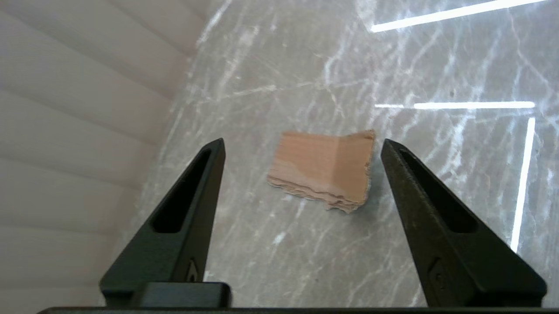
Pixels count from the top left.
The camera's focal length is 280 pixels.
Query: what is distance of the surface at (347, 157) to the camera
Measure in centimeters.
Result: 22 centimeters
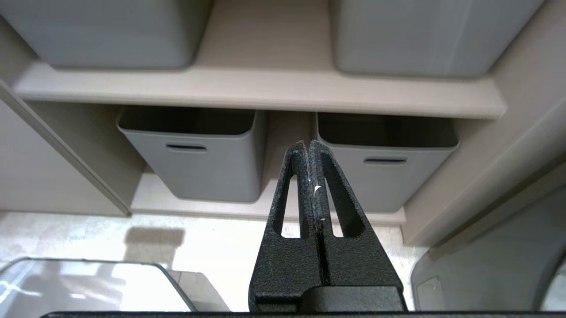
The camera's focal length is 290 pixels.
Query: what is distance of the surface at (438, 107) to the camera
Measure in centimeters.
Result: 39 centimeters
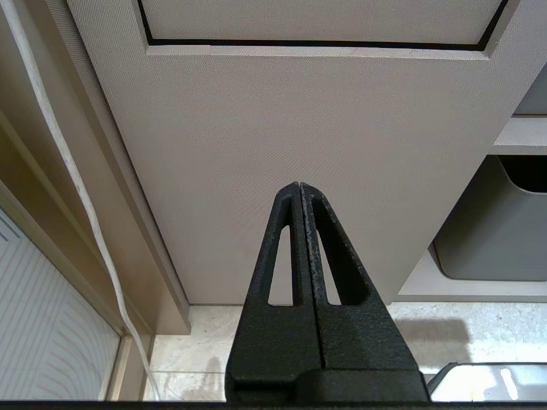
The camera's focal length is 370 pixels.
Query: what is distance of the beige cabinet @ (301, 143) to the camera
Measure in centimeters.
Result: 39 centimeters
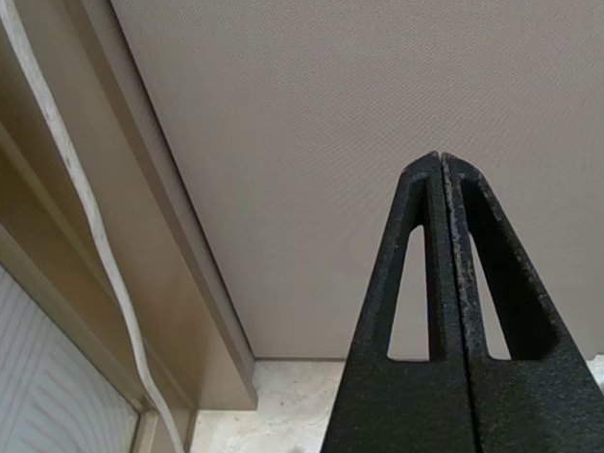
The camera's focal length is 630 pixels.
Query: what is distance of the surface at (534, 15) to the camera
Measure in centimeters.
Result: 32 centimeters
